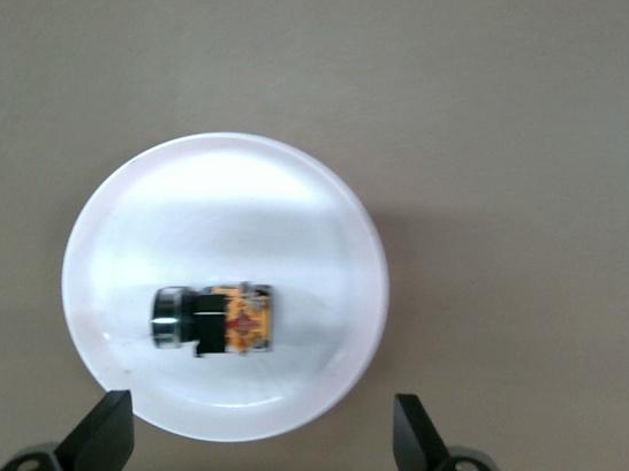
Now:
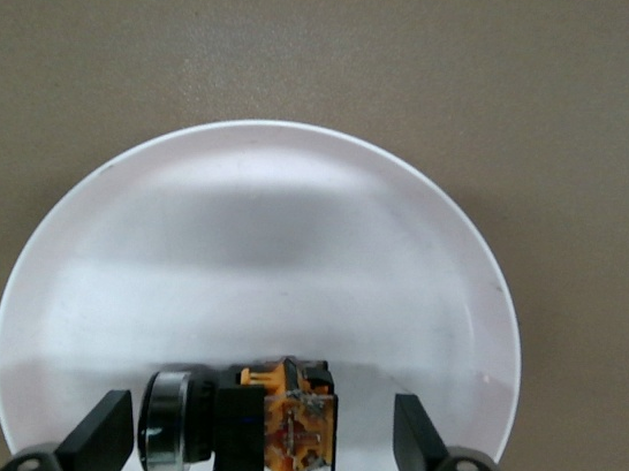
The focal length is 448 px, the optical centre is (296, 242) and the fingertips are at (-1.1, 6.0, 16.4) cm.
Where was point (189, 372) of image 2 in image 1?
[182, 288]
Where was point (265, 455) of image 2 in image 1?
[226, 334]
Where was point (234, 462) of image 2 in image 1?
[209, 338]
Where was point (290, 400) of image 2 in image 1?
[243, 300]
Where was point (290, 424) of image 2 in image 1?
[243, 316]
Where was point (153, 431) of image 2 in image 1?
[161, 319]
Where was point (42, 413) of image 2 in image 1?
[91, 318]
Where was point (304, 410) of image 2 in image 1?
[252, 307]
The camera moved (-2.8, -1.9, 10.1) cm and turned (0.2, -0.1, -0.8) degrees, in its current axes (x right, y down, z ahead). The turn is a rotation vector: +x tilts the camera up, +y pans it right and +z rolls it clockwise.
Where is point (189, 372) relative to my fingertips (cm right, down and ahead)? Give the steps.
In image 1: (182, 288)
Lens distortion: small
Corrected for the turn = (182, 288) rotated by (-0.2, 0.1, 0.8) degrees = (182, 288)
Shift in y = 288 − 372 = -84 px
Pixels from centre = 288 − 242 = 46 px
Depth = (focal length × move down − pixels from centre × move ahead) ÷ shift = (448 × (-1.9) − 46 × 10.1) ÷ (-84) = (-851.2 − 464.6) ÷ (-84) = -1315.8 ÷ (-84) = 15.7 cm
Right of the camera = (x − centre x) × depth ÷ focal length = (189 − 296) × 15.7 ÷ 448 = -3.7 cm
Down from the camera = (y − centre y) × depth ÷ focal length = (372 − 242) × 15.7 ÷ 448 = 4.6 cm
Offset = (right, down, depth) − fingertips = (-3.7, 4.6, 15.7) − (-1.1, 6.0, 16.4) = (-2.6, -1.4, -0.7) cm
Between the fingers? maybe
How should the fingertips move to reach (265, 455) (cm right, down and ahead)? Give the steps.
In image 1: (226, 334)
Lens distortion: small
Corrected for the turn = (226, 334) rotated by (-0.2, 0.1, 0.8) degrees = (225, 335)
Shift in y = 335 − 455 = -120 px
Pixels from centre = 335 − 242 = 93 px
Depth = (focal length × move down − pixels from centre × move ahead) ÷ shift = (448 × (-1.9) − 93 × 10.1) ÷ (-120) = (-851.2 − 939.3) ÷ (-120) = -1790.5 ÷ (-120) = 14.9 cm
Right of the camera = (x − centre x) × depth ÷ focal length = (265 − 296) × 14.9 ÷ 448 = -1.0 cm
Down from the camera = (y − centre y) × depth ÷ focal length = (455 − 242) × 14.9 ÷ 448 = 7.1 cm
Offset = (right, down, depth) − fingertips = (-1.0, 7.1, 14.9) − (-1.1, 6.0, 16.4) = (0.1, 1.1, -1.5) cm
Between the fingers? maybe
